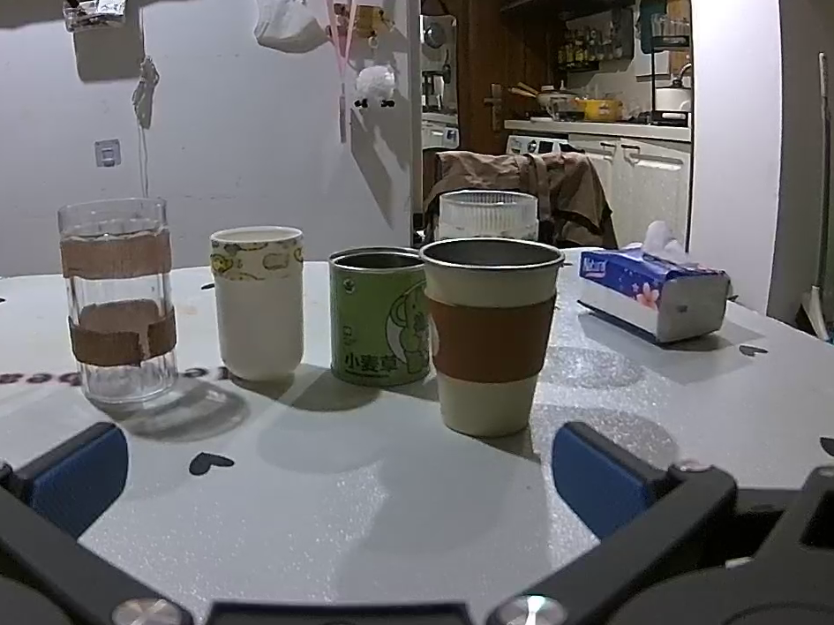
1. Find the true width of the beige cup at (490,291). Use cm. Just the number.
6.5
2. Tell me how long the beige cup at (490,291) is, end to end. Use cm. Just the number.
11.9
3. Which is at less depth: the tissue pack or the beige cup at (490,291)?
beige cup
